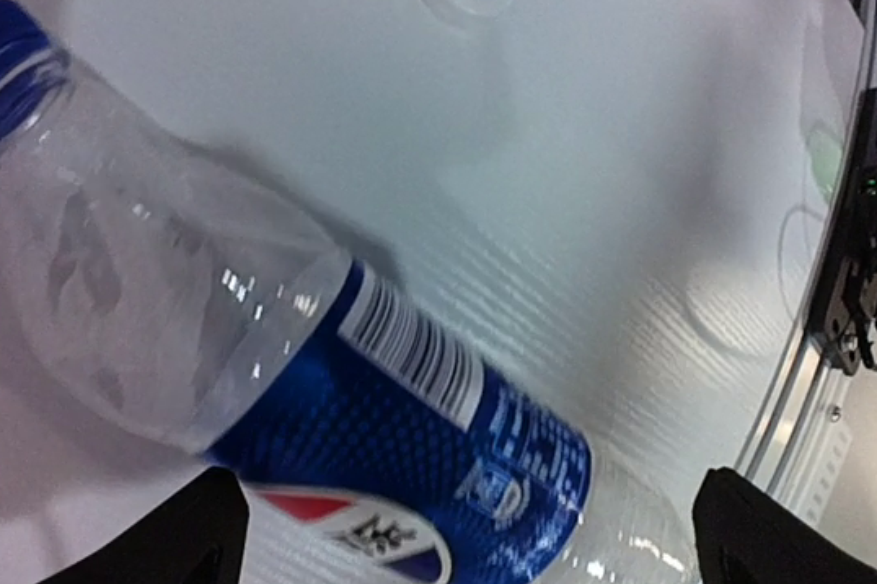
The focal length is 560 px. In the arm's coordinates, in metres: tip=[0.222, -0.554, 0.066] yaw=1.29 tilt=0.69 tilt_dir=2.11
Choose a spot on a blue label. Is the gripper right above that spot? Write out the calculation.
Blue label: pixel (421, 475)
Spot straight below the gripper: (452, 495)
Offset right in the image ~ -0.007 m
Offset up in the image ~ 0.005 m
Image right, in the arm's axes = (cos(yaw), sin(yaw)) = (cos(1.29), sin(1.29)) = (0.277, 0.961)
Image up, in the arm's axes = (-sin(yaw), cos(yaw)) = (-0.961, 0.277)
Move = offset right * image right + offset up * image up = -0.007 * (0.277, 0.961) + 0.005 * (-0.961, 0.277) = (-0.007, -0.005) m
Target = tip + move = (0.222, -0.554) + (-0.007, -0.005) = (0.215, -0.559) m
Distance to move = sqrt((-0.007)**2 + (-0.005)**2) = 0.009 m
Lined up (within 0.02 m)? 0.009 < 0.02, so yes
